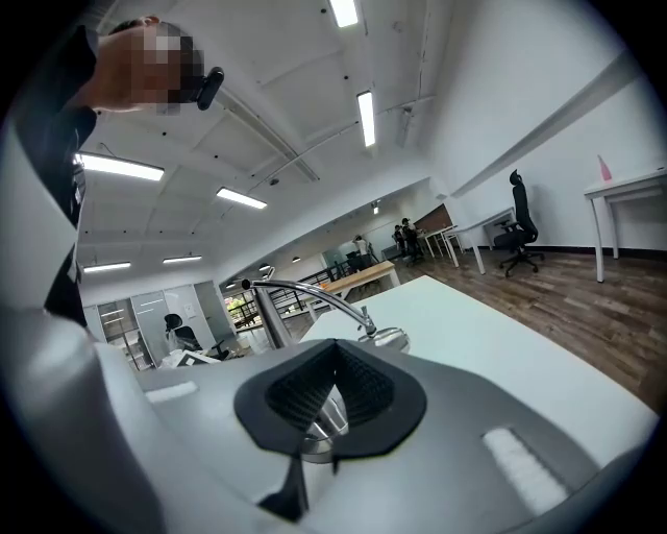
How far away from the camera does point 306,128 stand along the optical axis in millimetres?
2285

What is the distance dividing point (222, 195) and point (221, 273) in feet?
14.060

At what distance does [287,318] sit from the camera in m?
4.672

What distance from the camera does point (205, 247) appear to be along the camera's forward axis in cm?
496.2

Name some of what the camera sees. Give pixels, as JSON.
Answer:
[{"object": "office chair", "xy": [519, 225]}]

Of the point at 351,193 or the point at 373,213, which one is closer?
the point at 351,193

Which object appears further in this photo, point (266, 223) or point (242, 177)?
point (266, 223)

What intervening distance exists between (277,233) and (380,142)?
3698 mm

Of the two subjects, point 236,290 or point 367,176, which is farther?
point 236,290

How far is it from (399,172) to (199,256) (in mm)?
6211

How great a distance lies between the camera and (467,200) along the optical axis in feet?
8.657

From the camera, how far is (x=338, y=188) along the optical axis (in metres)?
3.893

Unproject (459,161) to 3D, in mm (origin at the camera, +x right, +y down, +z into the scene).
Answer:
(2317, -1939, 2213)

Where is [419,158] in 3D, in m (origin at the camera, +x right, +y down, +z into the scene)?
(2.087, -2.667, 3.272)

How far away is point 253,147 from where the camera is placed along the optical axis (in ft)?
7.629

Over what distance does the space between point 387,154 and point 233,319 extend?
23.654 feet

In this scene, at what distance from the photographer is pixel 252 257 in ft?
15.587

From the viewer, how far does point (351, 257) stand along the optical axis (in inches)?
178.74
